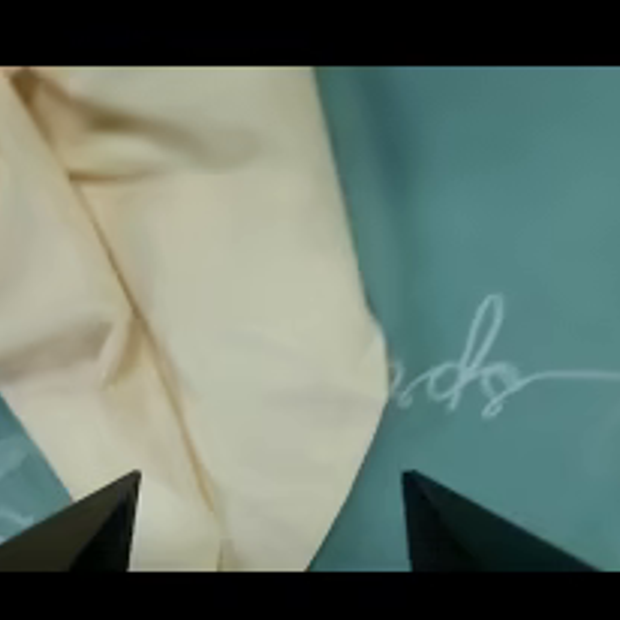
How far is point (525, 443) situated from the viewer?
23.6 cm

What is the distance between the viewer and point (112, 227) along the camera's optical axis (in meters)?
0.254

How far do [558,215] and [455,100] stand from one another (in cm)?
4.3

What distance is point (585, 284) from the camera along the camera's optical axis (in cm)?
20.5

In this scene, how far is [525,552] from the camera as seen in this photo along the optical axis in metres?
0.140

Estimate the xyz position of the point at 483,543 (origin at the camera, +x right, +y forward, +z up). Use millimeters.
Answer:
(36, 145, -49)

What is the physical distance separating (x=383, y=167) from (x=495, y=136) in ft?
0.111

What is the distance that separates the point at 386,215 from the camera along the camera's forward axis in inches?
8.81

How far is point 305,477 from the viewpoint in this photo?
272mm

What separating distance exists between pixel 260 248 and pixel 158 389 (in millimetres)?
75

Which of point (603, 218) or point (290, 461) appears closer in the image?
point (603, 218)

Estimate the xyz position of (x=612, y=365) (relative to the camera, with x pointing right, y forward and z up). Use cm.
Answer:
(9.0, 21.2, -1.7)

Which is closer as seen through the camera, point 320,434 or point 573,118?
point 573,118

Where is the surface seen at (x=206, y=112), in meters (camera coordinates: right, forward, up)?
(-0.034, 0.229, 0.064)

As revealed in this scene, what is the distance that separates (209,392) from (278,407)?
0.092ft

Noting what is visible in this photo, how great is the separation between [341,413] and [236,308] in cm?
5.6

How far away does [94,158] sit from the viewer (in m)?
0.244

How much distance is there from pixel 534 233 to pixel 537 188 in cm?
1.3

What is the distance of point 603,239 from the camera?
0.198m

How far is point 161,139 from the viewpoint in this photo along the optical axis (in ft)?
0.779
